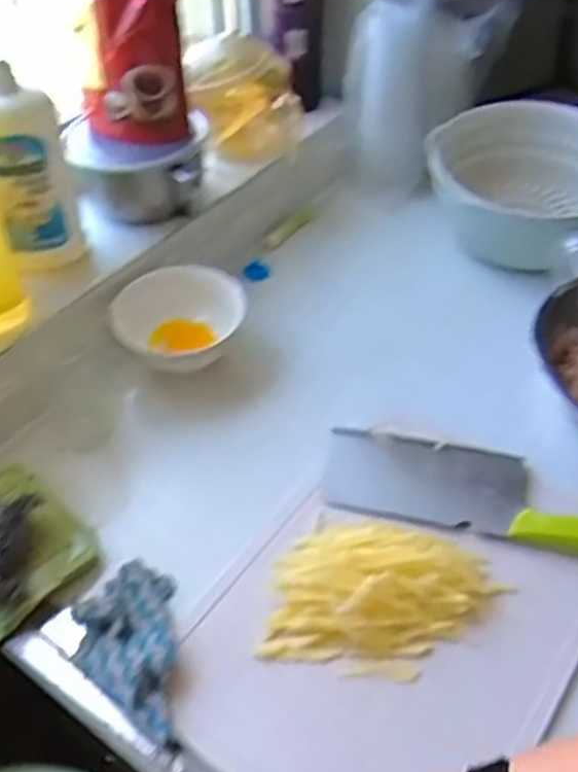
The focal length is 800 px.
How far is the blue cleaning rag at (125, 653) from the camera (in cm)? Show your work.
Edge pixels: (141, 560), (146, 736)
Physical size ≈ 12.6 cm
Size in the image = √((146 - 141)² + (736 - 560)²) = 176 px
Depth = focal length × physical size / size in the image = 800 × 12.6 / 176 = 57.3 cm
